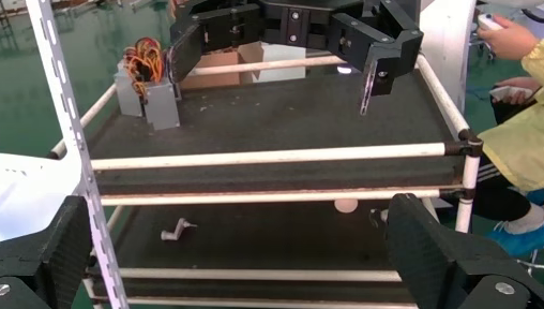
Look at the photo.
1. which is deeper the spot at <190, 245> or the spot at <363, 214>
the spot at <363, 214>
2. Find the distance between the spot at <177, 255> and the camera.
1.46 meters
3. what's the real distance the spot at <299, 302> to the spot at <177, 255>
0.41 meters
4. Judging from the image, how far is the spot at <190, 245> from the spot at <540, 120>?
1.09 meters
